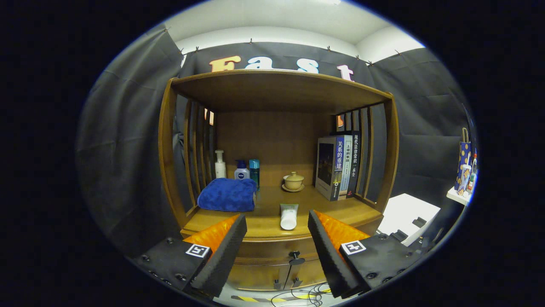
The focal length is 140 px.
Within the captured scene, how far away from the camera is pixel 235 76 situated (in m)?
0.251

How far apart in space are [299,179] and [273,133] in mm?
271

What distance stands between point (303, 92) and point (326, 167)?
0.337m

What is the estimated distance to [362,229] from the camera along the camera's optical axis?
1.008 ft

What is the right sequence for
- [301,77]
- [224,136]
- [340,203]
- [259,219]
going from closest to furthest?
[301,77]
[259,219]
[340,203]
[224,136]

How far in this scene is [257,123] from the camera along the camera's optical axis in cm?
63.7

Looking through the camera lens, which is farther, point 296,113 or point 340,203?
point 296,113

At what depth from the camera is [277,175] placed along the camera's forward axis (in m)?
0.674

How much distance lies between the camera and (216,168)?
56.0 cm

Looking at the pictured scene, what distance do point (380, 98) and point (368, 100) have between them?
5.5 cm

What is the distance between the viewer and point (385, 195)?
0.323 m

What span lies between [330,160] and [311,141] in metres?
0.208

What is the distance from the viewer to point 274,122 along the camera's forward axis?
647mm

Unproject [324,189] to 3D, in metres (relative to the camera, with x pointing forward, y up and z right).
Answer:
(0.541, -0.142, 0.196)

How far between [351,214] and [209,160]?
0.576m

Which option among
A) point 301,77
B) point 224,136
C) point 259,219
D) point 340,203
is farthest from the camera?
point 224,136

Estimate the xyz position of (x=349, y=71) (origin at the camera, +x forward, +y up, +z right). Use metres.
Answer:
(1.252, 1.277, 0.934)

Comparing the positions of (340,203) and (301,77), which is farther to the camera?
(340,203)

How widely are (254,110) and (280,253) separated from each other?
2.086ft

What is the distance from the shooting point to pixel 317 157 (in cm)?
63.6

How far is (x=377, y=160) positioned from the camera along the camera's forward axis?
1.215 metres

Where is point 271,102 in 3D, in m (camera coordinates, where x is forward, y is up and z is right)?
(0.482, 0.244, -0.018)

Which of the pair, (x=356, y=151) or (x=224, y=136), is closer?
(x=356, y=151)
